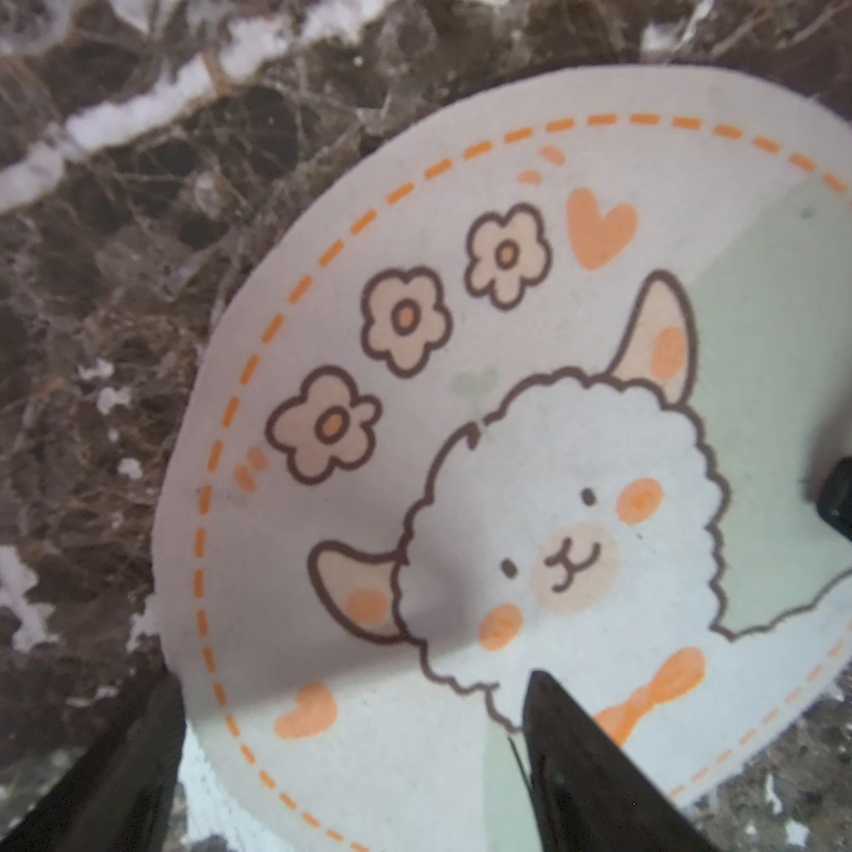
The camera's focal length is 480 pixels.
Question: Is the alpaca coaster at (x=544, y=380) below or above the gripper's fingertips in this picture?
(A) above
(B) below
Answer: (A) above

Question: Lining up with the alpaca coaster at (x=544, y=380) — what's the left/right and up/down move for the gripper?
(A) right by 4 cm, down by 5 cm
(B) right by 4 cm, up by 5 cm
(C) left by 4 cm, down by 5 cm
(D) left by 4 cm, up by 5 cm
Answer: (B) right by 4 cm, up by 5 cm

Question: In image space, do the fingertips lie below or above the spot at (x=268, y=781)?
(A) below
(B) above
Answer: (B) above

